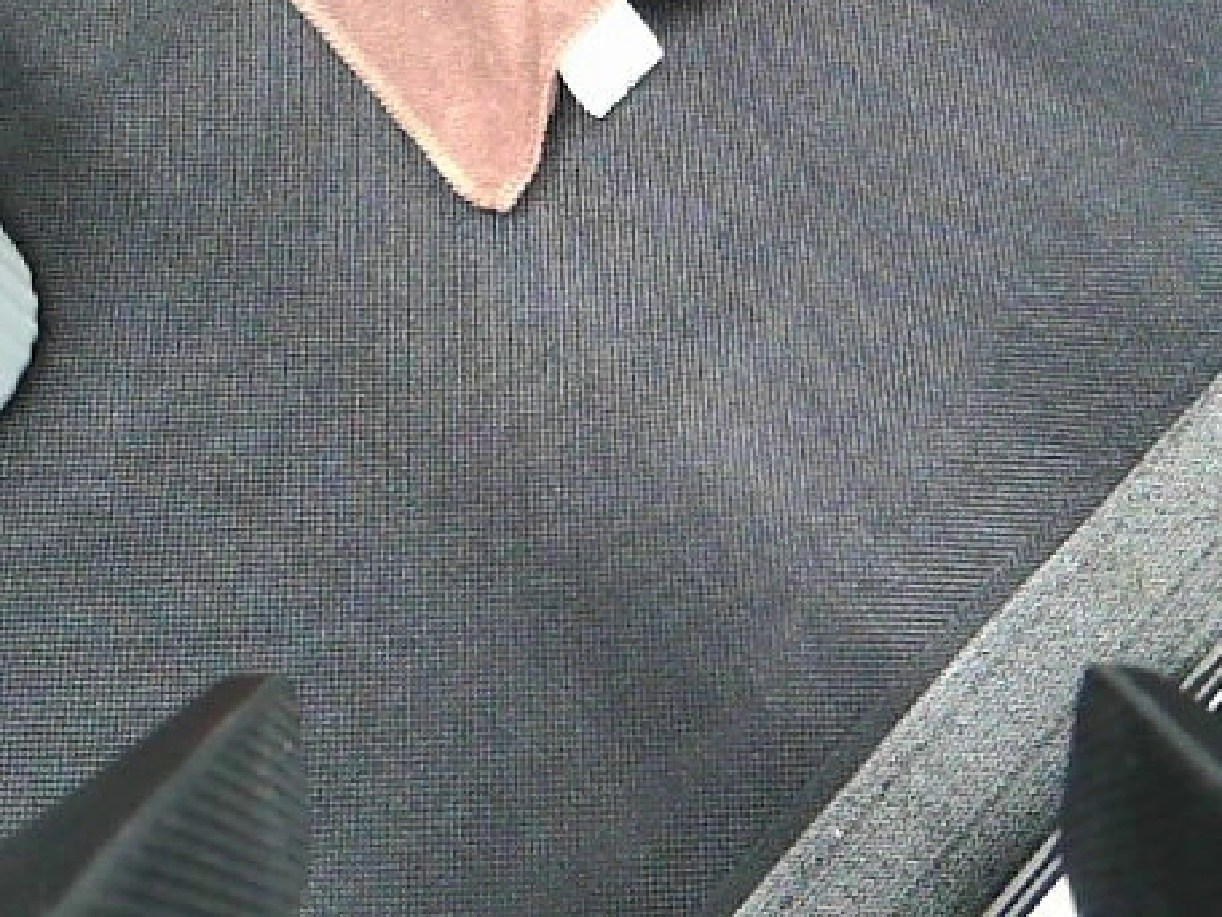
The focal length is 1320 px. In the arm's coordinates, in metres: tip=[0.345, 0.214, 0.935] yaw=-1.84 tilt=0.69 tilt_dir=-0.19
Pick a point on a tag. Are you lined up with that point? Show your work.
Tag: at (609, 57)
Spot straight below the gripper: (711, 823)
Offset right in the image ~ -0.030 m
Offset up in the image ~ 0.206 m
Image right, in the arm's axes = (cos(yaw), sin(yaw)) = (cos(-1.84), sin(-1.84)) = (-0.266, -0.964)
Image up, in the arm's axes = (-sin(yaw), cos(yaw)) = (0.964, -0.266)
Move = offset right * image right + offset up * image up = -0.030 * (-0.266, -0.964) + 0.206 * (0.964, -0.266) = (0.207, -0.026) m
Target = tip + move = (0.345, 0.214) + (0.207, -0.026) = (0.552, 0.188) m
Length of the move = sqrt(0.207**2 + (-0.026)**2) = 0.209 m
Lined up (within 0.02 m)? 0.209 >= 0.02, so no
